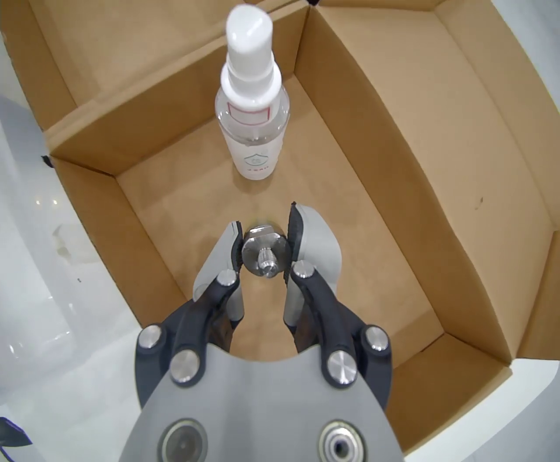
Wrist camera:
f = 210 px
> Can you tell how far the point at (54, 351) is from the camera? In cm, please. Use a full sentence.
The depth of the point at (54, 351) is 19.3 centimeters.
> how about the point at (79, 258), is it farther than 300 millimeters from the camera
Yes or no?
no
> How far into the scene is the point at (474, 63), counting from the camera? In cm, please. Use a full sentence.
Relative to the camera, the point at (474, 63) sits at a depth of 21.2 centimeters.
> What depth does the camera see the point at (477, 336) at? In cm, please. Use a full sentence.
The camera is separated from the point at (477, 336) by 16.2 centimeters.
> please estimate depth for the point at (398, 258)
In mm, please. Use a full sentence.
Seen from the camera, the point at (398, 258) lies at a depth of 204 millimeters.
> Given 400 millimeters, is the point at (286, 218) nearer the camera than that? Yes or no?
yes
